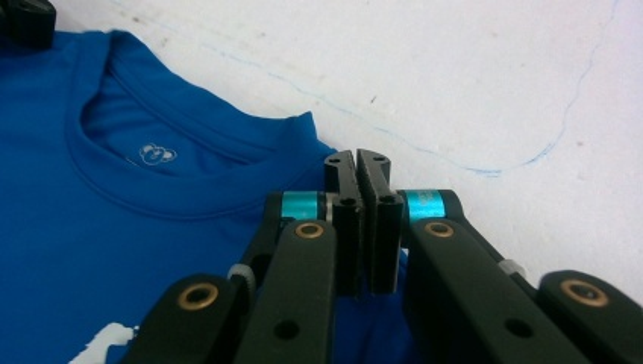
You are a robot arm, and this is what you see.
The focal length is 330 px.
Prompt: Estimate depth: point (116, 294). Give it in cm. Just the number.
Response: 11.7

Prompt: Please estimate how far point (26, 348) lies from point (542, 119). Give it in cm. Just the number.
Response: 21.4

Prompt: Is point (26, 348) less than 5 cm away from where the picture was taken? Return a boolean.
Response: false

